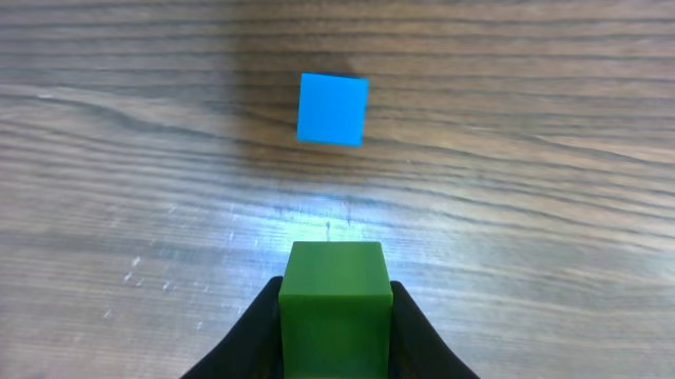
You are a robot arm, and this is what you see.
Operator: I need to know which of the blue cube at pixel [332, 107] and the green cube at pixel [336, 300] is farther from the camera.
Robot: the blue cube
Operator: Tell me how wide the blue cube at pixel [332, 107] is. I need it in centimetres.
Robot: approximately 2.7 cm
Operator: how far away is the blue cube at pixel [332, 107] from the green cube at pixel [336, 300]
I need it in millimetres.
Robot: approximately 84 mm
